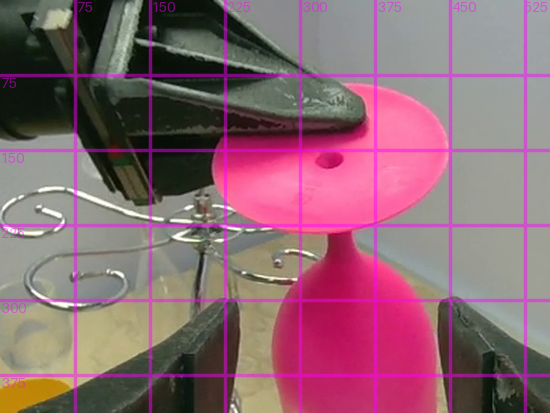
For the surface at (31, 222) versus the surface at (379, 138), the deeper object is the surface at (31, 222).
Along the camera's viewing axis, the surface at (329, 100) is 0.19 metres out.
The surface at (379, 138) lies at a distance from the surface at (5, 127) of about 0.14 metres.
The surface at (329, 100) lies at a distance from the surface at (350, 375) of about 0.11 metres.
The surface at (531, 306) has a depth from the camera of 0.75 metres.
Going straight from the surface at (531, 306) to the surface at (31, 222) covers 0.71 metres.
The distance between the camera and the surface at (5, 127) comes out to 0.22 metres.
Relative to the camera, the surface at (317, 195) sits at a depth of 0.17 metres.
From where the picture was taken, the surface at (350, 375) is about 0.22 metres away.
